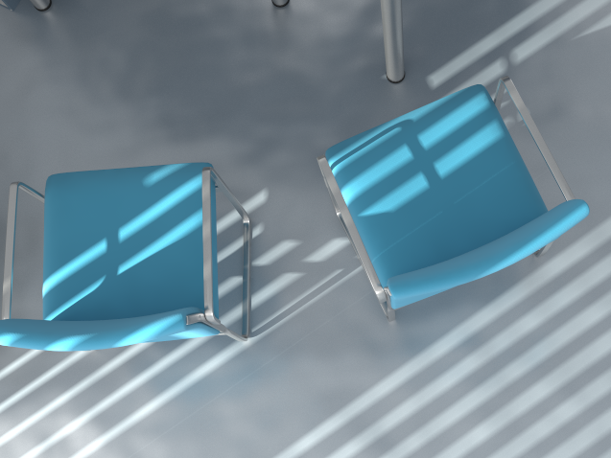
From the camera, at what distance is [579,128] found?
2.66 metres

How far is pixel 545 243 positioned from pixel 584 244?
0.74 m

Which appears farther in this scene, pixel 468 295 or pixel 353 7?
pixel 353 7

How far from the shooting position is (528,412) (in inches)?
97.2

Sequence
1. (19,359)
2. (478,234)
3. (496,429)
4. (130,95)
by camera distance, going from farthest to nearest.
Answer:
(130,95), (19,359), (496,429), (478,234)

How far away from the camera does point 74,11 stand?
2.99 meters

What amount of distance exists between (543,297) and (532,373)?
9.0 inches

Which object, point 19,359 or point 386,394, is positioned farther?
point 19,359

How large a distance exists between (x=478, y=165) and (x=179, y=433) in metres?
1.20

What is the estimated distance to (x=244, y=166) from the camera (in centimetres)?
277

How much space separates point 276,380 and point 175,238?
1.90ft

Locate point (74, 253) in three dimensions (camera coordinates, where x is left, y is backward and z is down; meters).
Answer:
(0.63, -2.34, 0.07)

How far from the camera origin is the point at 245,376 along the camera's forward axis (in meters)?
2.60

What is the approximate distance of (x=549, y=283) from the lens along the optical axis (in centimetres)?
255

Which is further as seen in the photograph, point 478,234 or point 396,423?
point 396,423

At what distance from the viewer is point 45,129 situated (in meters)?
2.89

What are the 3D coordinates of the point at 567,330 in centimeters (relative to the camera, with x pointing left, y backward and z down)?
(-78, -251, 30)

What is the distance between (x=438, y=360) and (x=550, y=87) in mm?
948

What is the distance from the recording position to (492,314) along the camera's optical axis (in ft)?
8.37

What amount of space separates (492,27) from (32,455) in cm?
199

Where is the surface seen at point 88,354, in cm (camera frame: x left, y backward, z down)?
(68, -268, 39)

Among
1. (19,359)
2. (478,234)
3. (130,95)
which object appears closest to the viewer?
(478,234)

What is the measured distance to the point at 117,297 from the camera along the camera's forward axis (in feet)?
7.56
